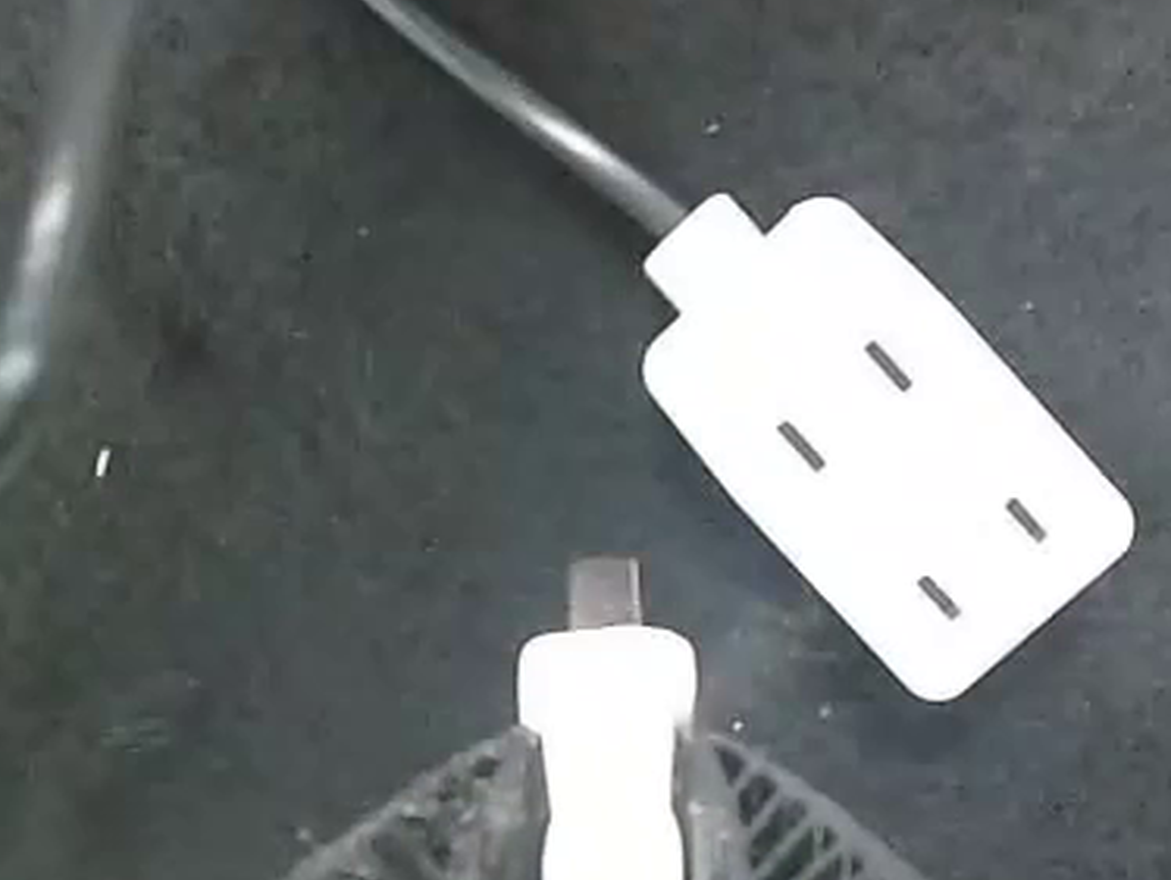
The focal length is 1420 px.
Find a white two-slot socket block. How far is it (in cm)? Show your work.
Position in the image: (831, 383)
Edges: (684, 222), (1041, 625)
Apparent size = sqrt((1041 - 684)**2 + (625 - 222)**2) = 538 px
Physical size ~ 5.7 cm
Distance from the camera = focal length * physical size / apparent size = 1420 * 5.7 / 538 = 15.0 cm
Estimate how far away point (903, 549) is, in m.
0.151
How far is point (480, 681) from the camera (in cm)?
16.7
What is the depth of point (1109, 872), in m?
0.172
